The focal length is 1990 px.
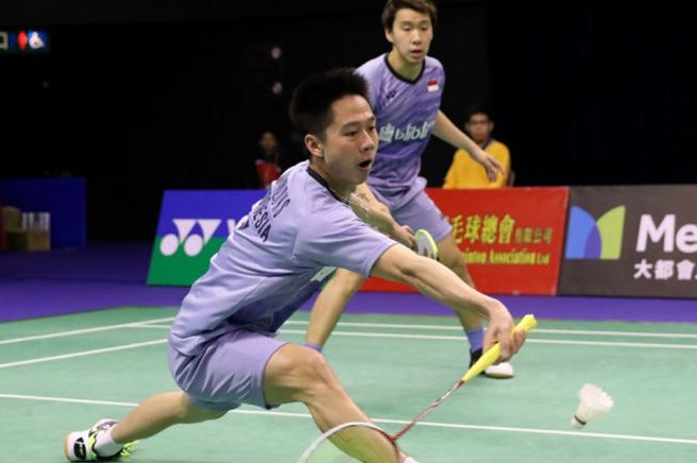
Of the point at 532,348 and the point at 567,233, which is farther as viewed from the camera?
the point at 567,233

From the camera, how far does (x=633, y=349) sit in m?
11.4

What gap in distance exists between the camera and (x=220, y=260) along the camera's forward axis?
620 centimetres

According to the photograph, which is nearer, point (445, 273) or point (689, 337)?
point (445, 273)

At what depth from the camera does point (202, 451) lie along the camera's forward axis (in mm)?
7327

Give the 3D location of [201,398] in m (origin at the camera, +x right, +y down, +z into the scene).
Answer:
(-0.46, 0.53, 6.27)

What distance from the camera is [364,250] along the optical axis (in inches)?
216

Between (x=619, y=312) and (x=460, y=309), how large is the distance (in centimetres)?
927

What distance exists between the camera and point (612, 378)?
9.84 m

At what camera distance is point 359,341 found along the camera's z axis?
1228 cm

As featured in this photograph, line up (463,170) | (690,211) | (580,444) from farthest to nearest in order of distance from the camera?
1. (463,170)
2. (690,211)
3. (580,444)

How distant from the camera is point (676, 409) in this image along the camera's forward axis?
8486 millimetres

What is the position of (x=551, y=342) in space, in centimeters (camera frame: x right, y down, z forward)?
(122, 67, 1200)

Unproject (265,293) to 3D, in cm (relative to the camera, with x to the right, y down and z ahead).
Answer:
(-25, 19, 598)

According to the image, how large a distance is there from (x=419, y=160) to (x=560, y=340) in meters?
2.29

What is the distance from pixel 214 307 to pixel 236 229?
31 centimetres

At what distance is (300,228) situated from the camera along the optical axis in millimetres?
5689

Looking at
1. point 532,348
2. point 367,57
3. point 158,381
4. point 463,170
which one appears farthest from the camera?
point 367,57

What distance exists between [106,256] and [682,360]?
15.2 metres

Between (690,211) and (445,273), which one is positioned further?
(690,211)

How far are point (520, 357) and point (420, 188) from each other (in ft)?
4.62

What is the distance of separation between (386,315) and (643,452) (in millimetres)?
7337

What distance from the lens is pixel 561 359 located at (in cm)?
1090
